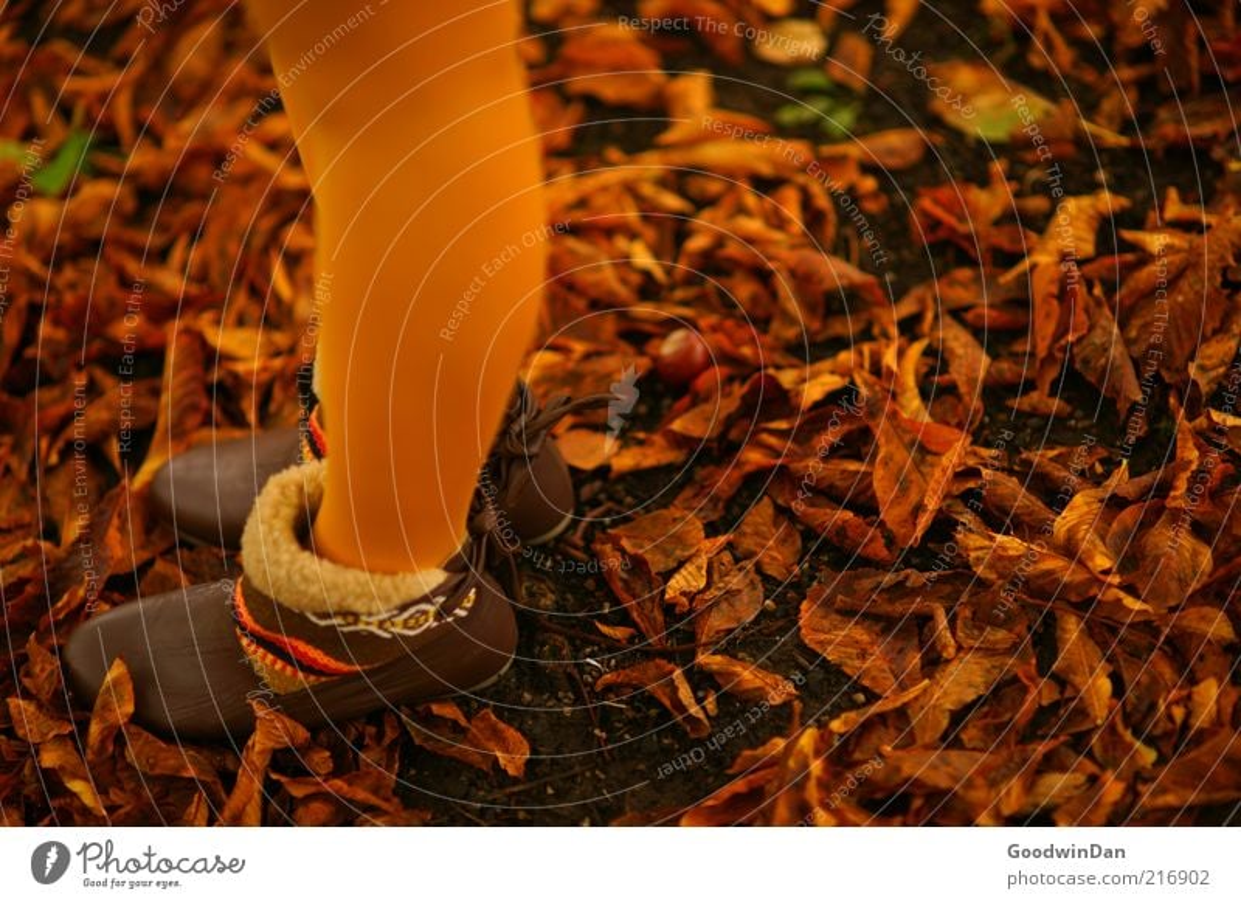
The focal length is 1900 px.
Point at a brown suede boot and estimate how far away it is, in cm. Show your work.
Location: (298, 632)
Endpoints: (62, 660), (509, 607)
Apparent size = √((509 − 62)² + (660 − 607)²) = 450 px
Physical size ≈ 24.0 cm
Distance from the camera = focal length × physical size / apparent size = 1900 × 24.0 / 450 = 101.3 cm
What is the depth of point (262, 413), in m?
1.199
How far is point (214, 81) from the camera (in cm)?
139.4
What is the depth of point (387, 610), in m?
0.981
